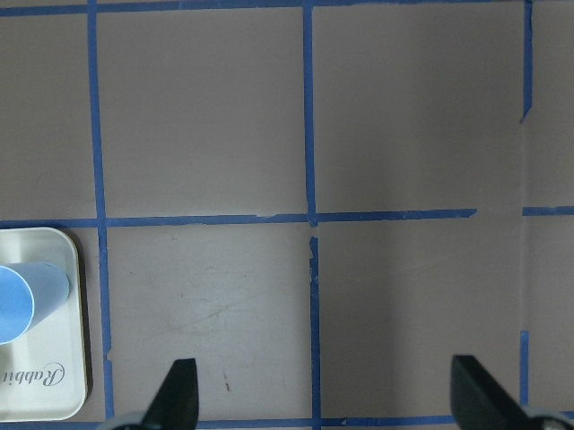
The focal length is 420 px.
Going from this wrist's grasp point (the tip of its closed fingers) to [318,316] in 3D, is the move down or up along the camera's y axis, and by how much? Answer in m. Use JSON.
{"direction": "down", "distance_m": 0.058}

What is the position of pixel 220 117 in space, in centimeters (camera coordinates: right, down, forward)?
(-7.8, -11.1, 46.8)

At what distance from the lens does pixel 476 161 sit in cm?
46.8

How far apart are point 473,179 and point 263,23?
0.293 m

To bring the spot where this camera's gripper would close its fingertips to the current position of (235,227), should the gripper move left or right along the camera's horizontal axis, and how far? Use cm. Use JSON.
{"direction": "left", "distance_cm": 7.4}

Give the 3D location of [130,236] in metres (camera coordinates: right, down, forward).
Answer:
(-0.182, 0.022, 0.476)

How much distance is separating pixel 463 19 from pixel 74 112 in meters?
0.446

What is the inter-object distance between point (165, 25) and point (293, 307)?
34.9cm

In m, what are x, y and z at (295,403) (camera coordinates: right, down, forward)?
(0.007, 0.218, 0.484)

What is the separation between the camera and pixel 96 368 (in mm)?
484

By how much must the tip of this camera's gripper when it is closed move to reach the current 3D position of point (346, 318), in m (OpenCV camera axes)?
(0.053, 0.060, 0.319)

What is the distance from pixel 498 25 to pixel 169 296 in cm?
47.9

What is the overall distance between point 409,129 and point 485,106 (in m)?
0.089

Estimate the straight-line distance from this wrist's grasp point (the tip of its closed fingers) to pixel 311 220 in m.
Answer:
0.318

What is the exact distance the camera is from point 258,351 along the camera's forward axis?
482 millimetres

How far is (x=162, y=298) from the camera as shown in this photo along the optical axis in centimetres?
48.0

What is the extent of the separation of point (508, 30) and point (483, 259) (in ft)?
0.844

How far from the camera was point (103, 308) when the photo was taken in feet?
1.576

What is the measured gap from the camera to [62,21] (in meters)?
0.463

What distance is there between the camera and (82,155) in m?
0.471

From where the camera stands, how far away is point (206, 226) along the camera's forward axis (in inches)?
18.69

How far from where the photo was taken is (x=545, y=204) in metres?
0.470
